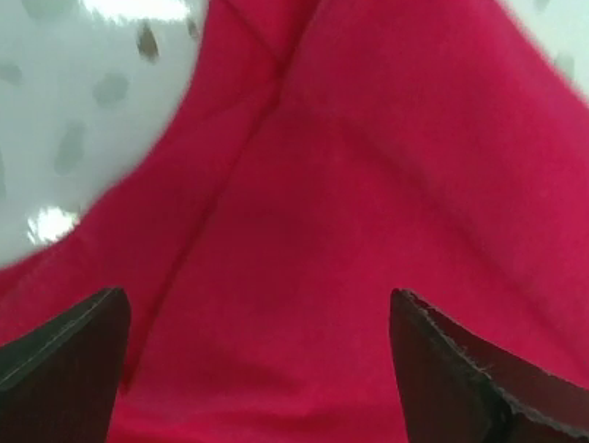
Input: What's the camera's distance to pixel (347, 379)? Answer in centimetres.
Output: 21 centimeters
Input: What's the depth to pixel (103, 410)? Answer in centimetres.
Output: 13 centimeters
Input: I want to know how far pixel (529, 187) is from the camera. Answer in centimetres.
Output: 19 centimeters
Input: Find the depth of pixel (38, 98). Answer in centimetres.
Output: 17 centimeters
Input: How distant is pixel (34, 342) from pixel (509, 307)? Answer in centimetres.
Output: 16 centimeters
